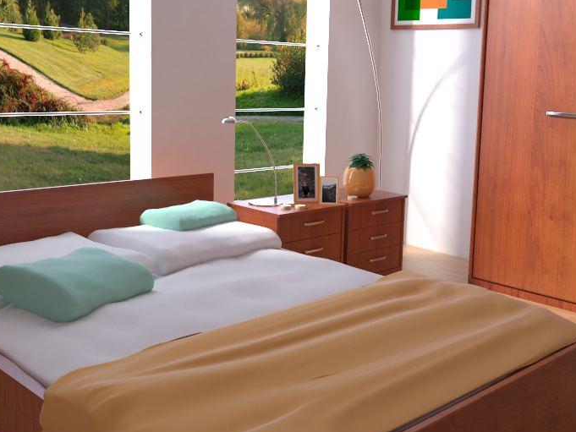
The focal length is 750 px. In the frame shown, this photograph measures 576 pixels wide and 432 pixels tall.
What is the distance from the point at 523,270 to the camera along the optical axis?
11.7ft

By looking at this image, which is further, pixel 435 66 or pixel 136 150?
pixel 435 66

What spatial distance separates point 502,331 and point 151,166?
2080mm

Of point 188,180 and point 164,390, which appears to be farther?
point 188,180

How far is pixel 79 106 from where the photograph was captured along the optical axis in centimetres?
556

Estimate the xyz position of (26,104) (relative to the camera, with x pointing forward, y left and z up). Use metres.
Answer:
(5.35, 1.82, 0.78)

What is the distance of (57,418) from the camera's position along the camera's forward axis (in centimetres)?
176

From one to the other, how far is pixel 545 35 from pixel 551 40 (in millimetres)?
37

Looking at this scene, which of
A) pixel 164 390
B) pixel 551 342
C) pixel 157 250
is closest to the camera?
pixel 164 390

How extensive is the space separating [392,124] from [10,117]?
265 centimetres

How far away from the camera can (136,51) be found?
12.0 ft

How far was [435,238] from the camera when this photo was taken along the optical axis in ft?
14.8

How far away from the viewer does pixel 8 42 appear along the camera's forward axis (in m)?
5.20

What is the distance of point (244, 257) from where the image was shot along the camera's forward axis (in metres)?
3.05

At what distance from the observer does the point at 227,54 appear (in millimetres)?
3877

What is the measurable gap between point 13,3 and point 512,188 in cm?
361

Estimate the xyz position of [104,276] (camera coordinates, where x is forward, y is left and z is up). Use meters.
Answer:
(2.43, 0.58, -0.19)

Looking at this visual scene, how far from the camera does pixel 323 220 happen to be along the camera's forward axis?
3535mm

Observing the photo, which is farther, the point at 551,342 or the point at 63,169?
the point at 63,169

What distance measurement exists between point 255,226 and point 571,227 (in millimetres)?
1436

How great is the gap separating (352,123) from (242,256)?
180 cm

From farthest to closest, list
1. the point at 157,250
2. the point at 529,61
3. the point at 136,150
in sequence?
the point at 136,150
the point at 529,61
the point at 157,250

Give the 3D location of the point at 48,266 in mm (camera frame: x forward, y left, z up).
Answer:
(2383, 735, -154)
